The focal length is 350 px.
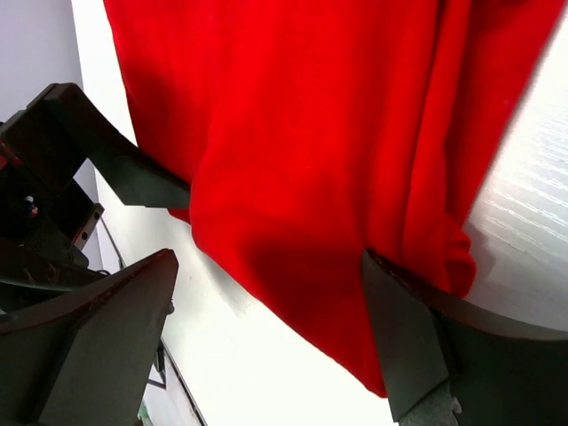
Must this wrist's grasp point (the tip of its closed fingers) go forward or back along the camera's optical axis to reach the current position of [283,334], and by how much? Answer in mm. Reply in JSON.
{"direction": "forward", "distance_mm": 82}

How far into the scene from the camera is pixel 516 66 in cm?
9.1

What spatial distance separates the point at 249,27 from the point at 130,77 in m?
0.121

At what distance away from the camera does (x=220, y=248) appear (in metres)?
0.207

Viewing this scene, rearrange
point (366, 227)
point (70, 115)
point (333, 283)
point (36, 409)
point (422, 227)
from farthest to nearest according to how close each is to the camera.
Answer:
point (70, 115) > point (333, 283) > point (366, 227) > point (422, 227) > point (36, 409)

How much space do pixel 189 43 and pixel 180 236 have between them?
0.201m

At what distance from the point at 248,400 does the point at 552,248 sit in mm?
283

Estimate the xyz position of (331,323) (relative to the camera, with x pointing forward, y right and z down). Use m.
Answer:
(0.165, 0.022, 0.050)

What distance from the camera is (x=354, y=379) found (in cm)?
18.3

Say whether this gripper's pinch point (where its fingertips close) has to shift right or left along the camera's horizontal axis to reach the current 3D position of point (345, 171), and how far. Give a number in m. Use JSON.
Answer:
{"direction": "right", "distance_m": 0.031}

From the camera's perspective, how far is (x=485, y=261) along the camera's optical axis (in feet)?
0.376

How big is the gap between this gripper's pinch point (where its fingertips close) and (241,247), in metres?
0.047

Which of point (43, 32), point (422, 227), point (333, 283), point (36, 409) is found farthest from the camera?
point (43, 32)

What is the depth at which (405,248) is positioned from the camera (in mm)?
123

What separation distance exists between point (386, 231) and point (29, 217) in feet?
0.724

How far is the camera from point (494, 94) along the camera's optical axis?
9.8 centimetres

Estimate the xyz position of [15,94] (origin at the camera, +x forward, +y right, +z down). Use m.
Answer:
(0.584, -0.457, -0.210)

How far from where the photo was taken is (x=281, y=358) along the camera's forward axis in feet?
0.793

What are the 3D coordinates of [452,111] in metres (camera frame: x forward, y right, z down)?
(0.106, 0.052, -0.033)

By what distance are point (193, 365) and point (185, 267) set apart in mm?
145

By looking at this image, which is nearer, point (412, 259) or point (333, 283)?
point (412, 259)

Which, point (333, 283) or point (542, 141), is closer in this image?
point (542, 141)

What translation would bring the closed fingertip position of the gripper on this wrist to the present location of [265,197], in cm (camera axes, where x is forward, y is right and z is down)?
(3.7, -0.4, -2.8)

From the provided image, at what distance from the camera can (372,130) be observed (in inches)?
5.11

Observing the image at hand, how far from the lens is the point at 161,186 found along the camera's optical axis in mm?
263

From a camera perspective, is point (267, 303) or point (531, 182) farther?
point (267, 303)

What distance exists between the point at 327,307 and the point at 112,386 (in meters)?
0.100
